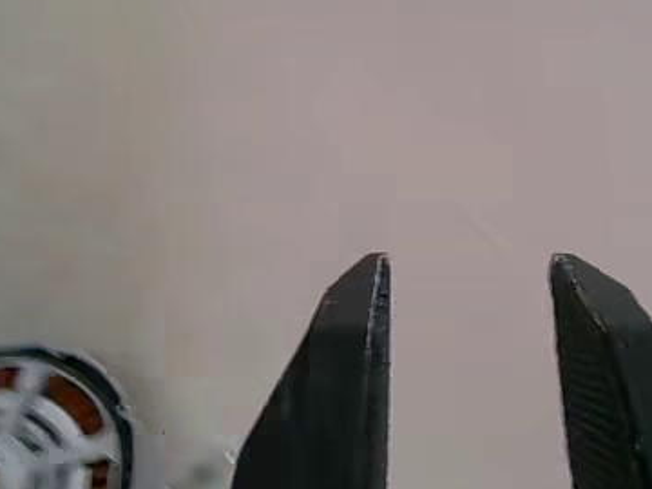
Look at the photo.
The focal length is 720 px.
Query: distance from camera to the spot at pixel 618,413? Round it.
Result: 0.07 meters
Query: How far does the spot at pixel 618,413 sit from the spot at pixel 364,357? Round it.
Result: 0.03 meters
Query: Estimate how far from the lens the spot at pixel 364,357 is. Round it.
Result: 0.08 meters
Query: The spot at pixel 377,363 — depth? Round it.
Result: 0.08 meters
